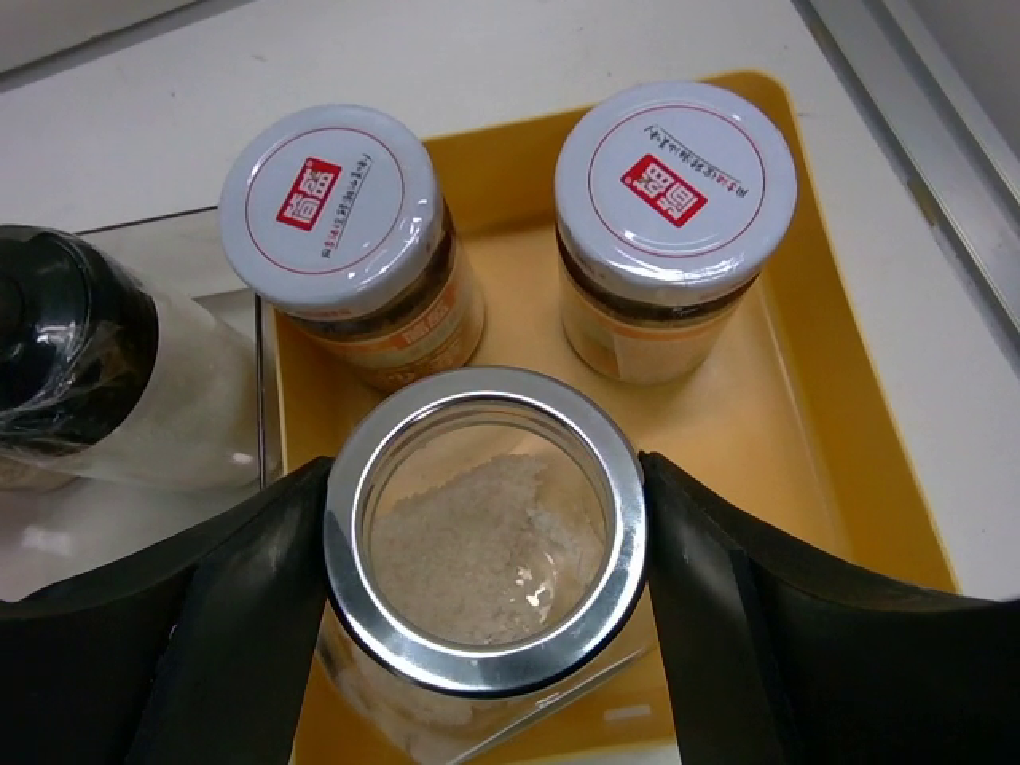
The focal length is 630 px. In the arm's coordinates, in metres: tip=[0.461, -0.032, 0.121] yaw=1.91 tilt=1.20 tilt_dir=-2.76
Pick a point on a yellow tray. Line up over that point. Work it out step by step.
Yellow tray: at (781, 423)
Going straight down, the gripper lands at: (491, 468)
Offset right in the image ≈ 0.095 m
Offset up in the image ≈ 0.032 m
Image right, in the arm's axes = (cos(yaw), sin(yaw)) = (cos(1.91), sin(1.91)) = (-0.333, 0.943)
Image up, in the arm's axes = (-sin(yaw), cos(yaw)) = (-0.943, -0.333)
Move = offset right × image right + offset up × image up = 0.095 × (-0.333, 0.943) + 0.032 × (-0.943, -0.333) = (-0.062, 0.079) m
Target = tip + move = (0.461, -0.032) + (-0.062, 0.079) = (0.399, 0.047) m
Distance to move = √((-0.062)² + 0.079²) = 0.100 m
Lined up already (within 0.02 m)? 0.100 ≥ 0.02, so no
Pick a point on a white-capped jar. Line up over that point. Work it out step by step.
White-capped jar: at (674, 174)
Going straight down, the gripper lands at: (491, 468)
Offset right in the image ≈ 0.048 m
Offset up in the image ≈ 0.072 m
Image right, in the arm's axes = (cos(yaw), sin(yaw)) = (cos(1.91), sin(1.91)) = (-0.333, 0.943)
Image up, in the arm's axes = (-sin(yaw), cos(yaw)) = (-0.943, -0.333)
Move = offset right × image right + offset up × image up = 0.048 × (-0.333, 0.943) + 0.072 × (-0.943, -0.333) = (-0.084, 0.021) m
Target = tip + move = (0.461, -0.032) + (-0.084, 0.021) = (0.377, -0.011) m
Distance to move = √((-0.084)² + 0.021²) = 0.087 m
Lined up already (within 0.02 m)? 0.087 ≥ 0.02, so no
